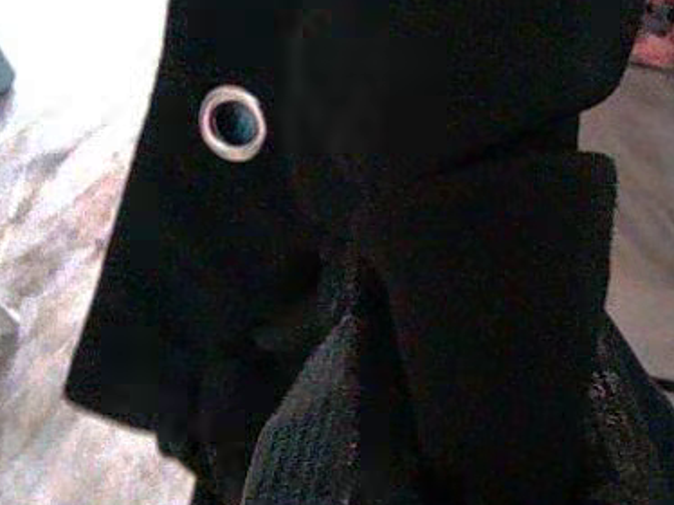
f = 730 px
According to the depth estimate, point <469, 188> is 6.2cm from the camera.
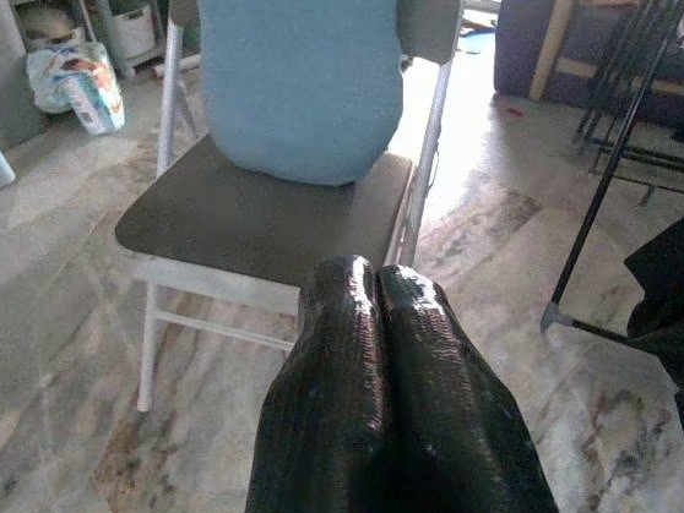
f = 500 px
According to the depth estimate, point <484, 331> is 106.3cm from the camera.
